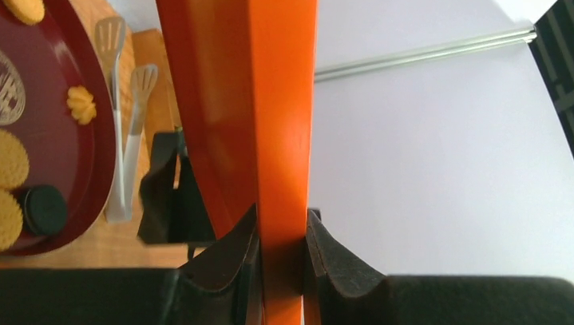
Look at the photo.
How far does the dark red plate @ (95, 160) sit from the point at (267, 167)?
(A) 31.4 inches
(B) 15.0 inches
B
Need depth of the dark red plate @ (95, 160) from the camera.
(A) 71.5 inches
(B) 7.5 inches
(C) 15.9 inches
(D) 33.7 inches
C
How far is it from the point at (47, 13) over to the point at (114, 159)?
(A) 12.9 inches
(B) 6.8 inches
B
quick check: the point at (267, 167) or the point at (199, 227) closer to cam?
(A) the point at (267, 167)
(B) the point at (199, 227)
A
